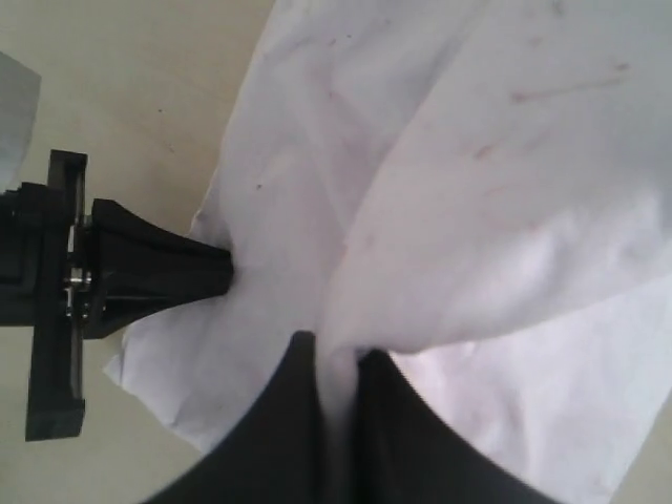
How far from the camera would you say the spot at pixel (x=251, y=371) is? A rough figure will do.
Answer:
30 centimeters
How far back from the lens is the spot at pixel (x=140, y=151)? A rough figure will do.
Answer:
34 centimeters
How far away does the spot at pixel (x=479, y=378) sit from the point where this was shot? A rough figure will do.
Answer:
21 centimeters
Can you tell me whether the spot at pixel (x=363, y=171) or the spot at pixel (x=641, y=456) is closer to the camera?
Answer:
The spot at pixel (x=641, y=456)
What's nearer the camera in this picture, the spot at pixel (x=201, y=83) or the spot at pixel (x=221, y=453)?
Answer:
The spot at pixel (x=221, y=453)
